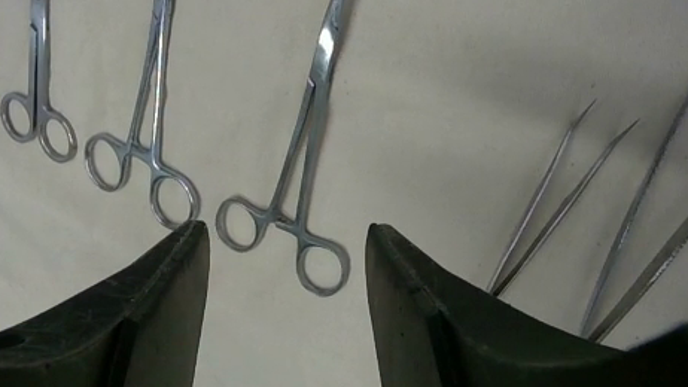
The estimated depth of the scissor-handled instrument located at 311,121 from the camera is 23.4 centimeters.
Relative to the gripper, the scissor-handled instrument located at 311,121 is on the right.
